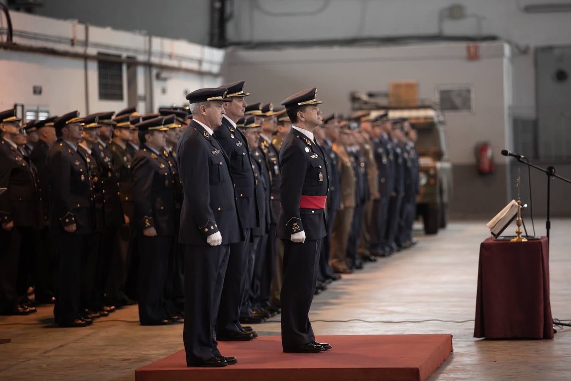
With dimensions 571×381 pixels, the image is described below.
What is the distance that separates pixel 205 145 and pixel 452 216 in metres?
25.7

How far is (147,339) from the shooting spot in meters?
12.9

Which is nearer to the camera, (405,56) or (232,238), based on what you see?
(232,238)

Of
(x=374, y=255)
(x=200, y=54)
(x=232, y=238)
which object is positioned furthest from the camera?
(x=200, y=54)

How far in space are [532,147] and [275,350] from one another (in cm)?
2605

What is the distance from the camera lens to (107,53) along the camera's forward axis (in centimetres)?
2514

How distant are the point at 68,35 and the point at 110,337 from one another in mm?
10705

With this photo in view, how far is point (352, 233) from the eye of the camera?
817 inches

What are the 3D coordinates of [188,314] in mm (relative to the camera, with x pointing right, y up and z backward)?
(-606, -775, -9980)

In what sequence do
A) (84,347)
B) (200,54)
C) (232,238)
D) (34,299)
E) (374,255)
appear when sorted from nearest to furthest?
(232,238) → (84,347) → (34,299) → (374,255) → (200,54)

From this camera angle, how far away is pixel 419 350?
1053cm

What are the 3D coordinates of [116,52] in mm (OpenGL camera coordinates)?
(-2703, 2208, -25538)

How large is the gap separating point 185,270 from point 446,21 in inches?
1087

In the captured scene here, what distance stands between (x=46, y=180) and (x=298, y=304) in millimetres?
4887

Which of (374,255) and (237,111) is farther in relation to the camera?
(374,255)

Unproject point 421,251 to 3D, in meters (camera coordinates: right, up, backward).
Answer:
(2.06, -0.92, -24.03)

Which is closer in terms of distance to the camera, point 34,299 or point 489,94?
point 34,299

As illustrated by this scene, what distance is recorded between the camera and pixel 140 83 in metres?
27.1

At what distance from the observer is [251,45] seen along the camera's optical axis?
126 feet

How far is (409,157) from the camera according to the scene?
80.9 ft

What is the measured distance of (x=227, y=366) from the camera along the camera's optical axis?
9.93 metres

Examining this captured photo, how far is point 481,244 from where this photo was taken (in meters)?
12.1

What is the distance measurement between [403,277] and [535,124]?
696 inches
